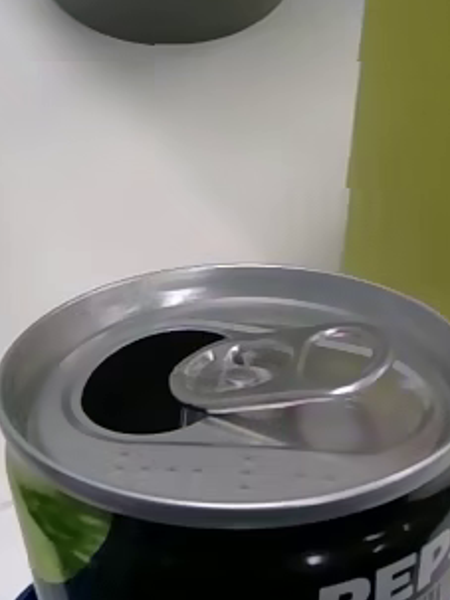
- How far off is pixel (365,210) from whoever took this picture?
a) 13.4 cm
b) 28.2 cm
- b) 28.2 cm
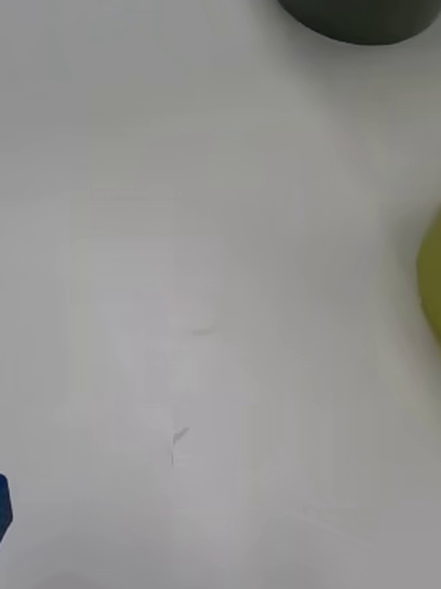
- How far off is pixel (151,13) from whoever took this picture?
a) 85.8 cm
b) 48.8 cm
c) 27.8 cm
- b) 48.8 cm
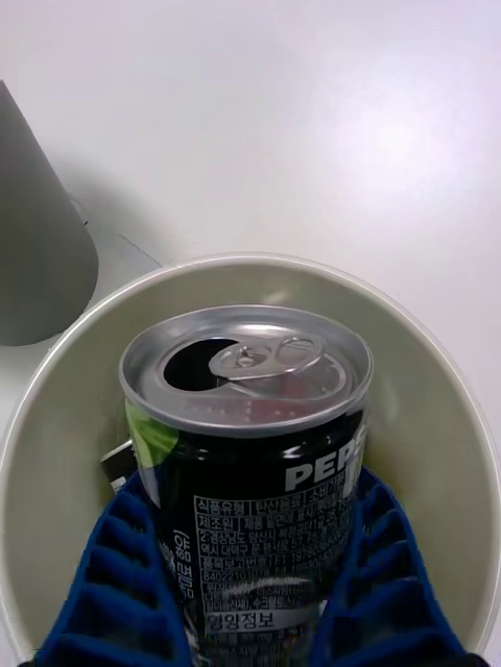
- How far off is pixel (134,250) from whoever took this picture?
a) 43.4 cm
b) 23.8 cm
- a) 43.4 cm
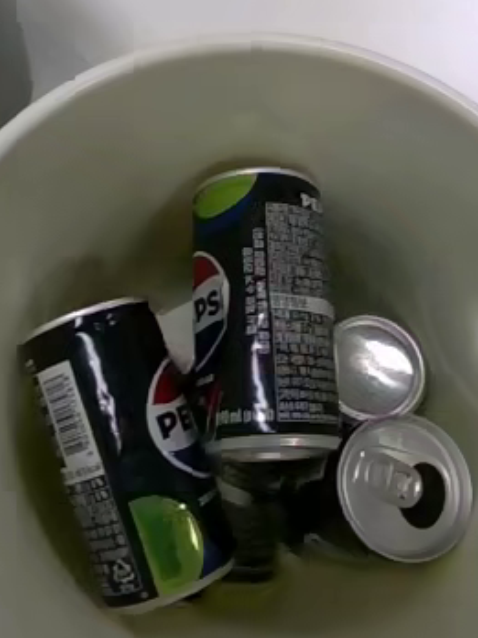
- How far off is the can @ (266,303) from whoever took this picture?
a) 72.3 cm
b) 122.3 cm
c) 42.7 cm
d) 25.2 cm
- d) 25.2 cm
